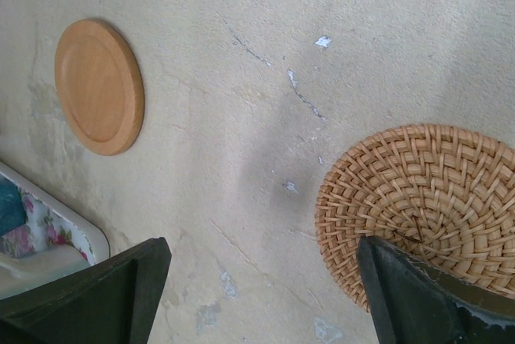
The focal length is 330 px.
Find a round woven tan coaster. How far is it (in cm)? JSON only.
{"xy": [432, 188], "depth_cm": 13.4}
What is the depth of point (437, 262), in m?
0.141
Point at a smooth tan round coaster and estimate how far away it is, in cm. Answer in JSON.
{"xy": [98, 84], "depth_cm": 22.1}
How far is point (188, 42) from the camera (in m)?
0.183
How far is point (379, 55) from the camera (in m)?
0.136
